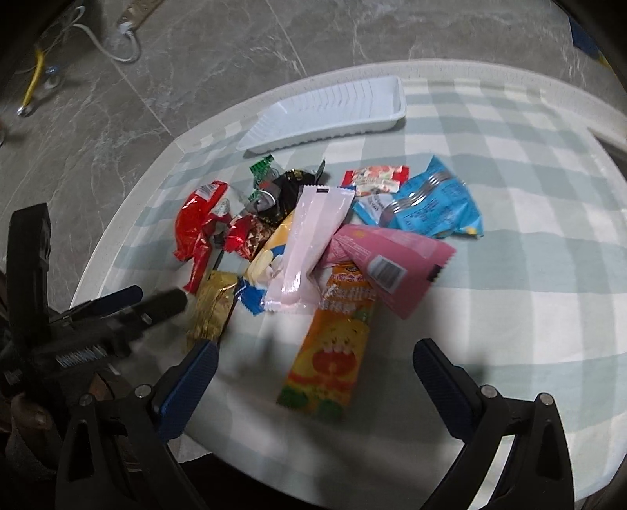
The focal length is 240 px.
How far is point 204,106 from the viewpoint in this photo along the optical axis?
0.467 m

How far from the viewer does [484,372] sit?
11.6 centimetres

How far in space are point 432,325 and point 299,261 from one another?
4.08 inches

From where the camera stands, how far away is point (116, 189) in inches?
17.28

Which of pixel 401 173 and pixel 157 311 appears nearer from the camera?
pixel 157 311

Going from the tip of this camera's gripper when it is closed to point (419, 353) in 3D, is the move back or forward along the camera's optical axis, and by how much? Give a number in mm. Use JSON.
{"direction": "back", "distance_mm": 32}

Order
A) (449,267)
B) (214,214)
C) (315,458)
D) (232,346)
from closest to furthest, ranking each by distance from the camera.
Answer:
(315,458)
(449,267)
(232,346)
(214,214)

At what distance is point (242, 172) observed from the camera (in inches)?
13.76

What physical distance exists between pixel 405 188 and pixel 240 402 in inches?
8.42

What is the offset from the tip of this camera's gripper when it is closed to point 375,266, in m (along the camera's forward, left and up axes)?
(0.011, -0.035, 0.039)

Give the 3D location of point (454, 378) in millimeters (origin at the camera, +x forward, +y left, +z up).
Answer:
(70, -51, -39)

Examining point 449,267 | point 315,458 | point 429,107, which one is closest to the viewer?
point 315,458

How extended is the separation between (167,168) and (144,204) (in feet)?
0.438

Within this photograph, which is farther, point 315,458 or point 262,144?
point 262,144

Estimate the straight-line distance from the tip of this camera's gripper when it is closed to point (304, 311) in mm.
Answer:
45

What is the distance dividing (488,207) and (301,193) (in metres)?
0.177

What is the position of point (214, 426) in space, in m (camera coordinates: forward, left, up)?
(0.163, 0.086, -0.134)

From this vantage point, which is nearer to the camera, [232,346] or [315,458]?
[315,458]

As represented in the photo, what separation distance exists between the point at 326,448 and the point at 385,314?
0.104m

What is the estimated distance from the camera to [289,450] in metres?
0.136

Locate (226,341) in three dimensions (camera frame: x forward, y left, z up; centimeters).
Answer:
(20.1, 7.9, -6.4)

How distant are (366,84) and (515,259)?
15.76 inches

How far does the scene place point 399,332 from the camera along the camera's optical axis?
15.3cm

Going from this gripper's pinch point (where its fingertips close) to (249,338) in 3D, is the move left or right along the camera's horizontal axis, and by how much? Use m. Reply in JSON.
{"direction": "left", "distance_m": 0.056}

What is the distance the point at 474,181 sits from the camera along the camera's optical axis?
0.187 metres

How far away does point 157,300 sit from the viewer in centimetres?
13.2

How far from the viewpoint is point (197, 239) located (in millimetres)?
236
